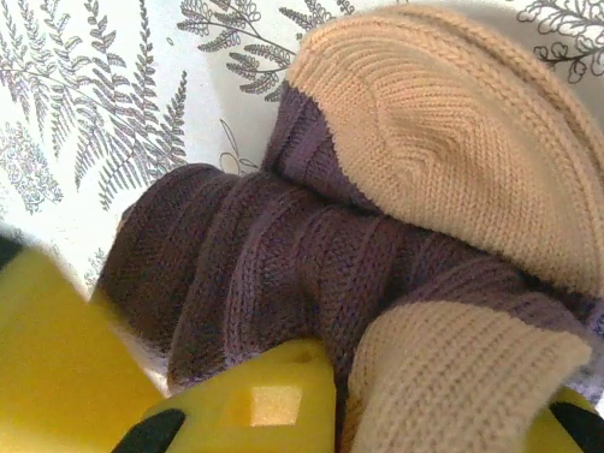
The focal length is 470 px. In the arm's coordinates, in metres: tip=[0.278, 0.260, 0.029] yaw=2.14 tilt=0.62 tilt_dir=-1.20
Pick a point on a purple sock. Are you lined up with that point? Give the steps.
Purple sock: pixel (335, 248)
Where the gripper would land if lowered vertically: (422, 296)
Gap right in the picture ~ -0.008 m
Gap up in the picture ~ 0.021 m
Picture right, in the arm's axes = (cos(yaw), sin(yaw)) = (cos(2.14), sin(2.14)) = (-0.539, 0.842)
Picture up, in the arm's axes = (-sin(yaw), cos(yaw)) = (-0.842, -0.539)
Move = gap right * picture right + gap up * picture up = -0.008 * (-0.539, 0.842) + 0.021 * (-0.842, -0.539) = (-0.013, -0.018) m
Goal = tip + move = (0.278, 0.260) + (-0.013, -0.018) = (0.265, 0.242) m
Distance to move = sqrt((-0.013)**2 + (-0.018)**2) = 0.022 m
Lined up (within 0.02 m)? 0.022 >= 0.02, so no
